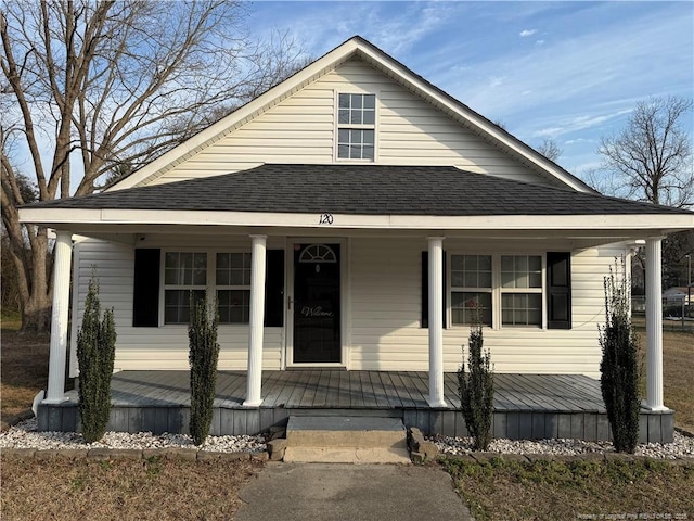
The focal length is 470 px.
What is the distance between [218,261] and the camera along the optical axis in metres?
7.80

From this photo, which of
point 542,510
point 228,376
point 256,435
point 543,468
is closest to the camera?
point 542,510

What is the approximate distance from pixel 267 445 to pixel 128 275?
4293mm

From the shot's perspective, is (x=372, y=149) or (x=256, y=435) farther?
(x=372, y=149)

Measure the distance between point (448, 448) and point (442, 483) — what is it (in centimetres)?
83

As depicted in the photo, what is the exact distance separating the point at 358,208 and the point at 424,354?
3240 mm

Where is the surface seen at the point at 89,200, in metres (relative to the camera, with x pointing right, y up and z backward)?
(-3.10, 0.72, -5.70)

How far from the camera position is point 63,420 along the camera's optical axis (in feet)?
18.1

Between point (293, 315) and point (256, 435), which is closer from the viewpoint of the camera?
point (256, 435)

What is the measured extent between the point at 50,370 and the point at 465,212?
5207 mm

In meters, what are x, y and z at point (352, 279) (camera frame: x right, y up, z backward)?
(0.10, -0.31, -7.76)

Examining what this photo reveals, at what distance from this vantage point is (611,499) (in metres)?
4.02

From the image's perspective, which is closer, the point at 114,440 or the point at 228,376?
the point at 114,440

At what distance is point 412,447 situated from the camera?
4.91 m

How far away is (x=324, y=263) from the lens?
782cm

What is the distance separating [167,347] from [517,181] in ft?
20.3

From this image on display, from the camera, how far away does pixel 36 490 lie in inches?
159

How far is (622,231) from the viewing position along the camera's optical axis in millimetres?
5871

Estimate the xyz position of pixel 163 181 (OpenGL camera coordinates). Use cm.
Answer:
(-299, 128, -768)

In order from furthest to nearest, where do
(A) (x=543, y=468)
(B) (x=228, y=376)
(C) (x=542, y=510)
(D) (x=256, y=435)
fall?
(B) (x=228, y=376) > (D) (x=256, y=435) > (A) (x=543, y=468) > (C) (x=542, y=510)

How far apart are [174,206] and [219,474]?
9.56ft

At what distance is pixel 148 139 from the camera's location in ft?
62.4

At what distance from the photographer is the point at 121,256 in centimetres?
772
